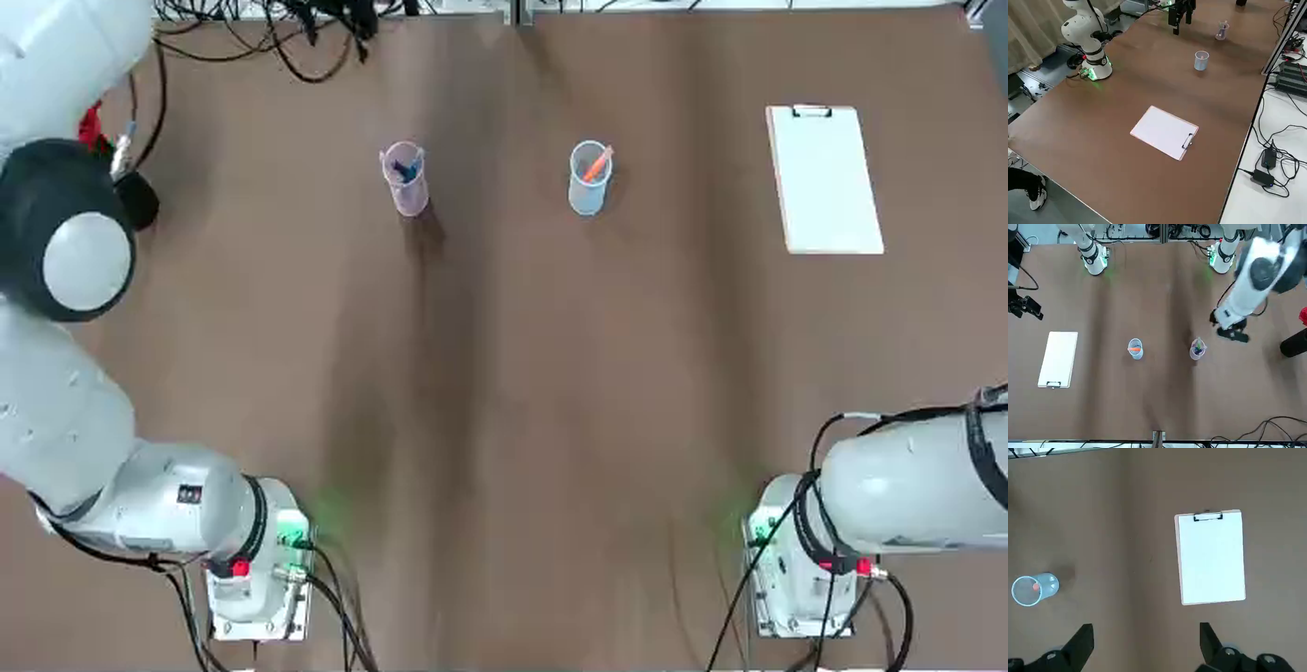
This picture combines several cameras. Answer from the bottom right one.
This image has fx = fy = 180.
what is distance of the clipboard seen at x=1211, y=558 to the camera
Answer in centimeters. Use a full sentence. The camera is separated from the clipboard seen at x=1211, y=558 by 61.5 centimeters.
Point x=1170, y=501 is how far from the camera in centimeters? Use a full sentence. Relative to the camera, point x=1170, y=501 sits at a depth of 60.4 centimeters.
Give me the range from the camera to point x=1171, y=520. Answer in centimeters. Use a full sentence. Point x=1171, y=520 lies at roughly 60.8 centimeters from the camera.
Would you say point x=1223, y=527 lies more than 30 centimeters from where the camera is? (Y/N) Y.
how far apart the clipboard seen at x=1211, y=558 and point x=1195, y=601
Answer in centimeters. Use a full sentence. The vector from the clipboard seen at x=1211, y=558 to point x=1195, y=601 has a length of 15.8 centimeters.
